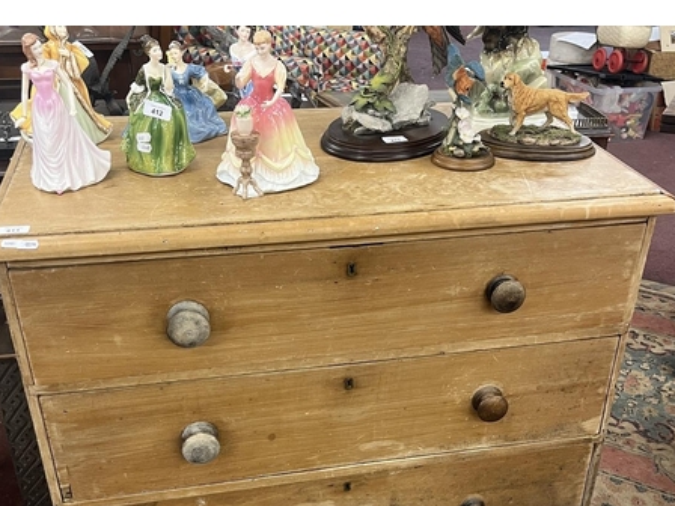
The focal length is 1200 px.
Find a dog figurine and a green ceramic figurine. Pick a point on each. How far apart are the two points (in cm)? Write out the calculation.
Dog figurine: pixel (538, 103), depth ~ 177.2 cm
Green ceramic figurine: pixel (155, 119), depth ~ 166.1 cm
Offset in the image plane ~ 55.1 cm
Depth offset = 177.2 - 166.1 = 11.1 cm
Distance = sqrt(offset in the image plane**2 + depth offset**2) = sqrt(55.1**2 + 11.1**2) = 56.2 cm
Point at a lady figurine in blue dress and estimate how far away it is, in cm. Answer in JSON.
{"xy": [195, 97], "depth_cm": 182.9}
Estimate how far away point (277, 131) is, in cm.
165.2
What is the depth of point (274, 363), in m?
1.701
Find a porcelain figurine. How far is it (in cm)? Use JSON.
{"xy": [270, 127], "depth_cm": 165.5}
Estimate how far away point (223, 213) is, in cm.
160.6
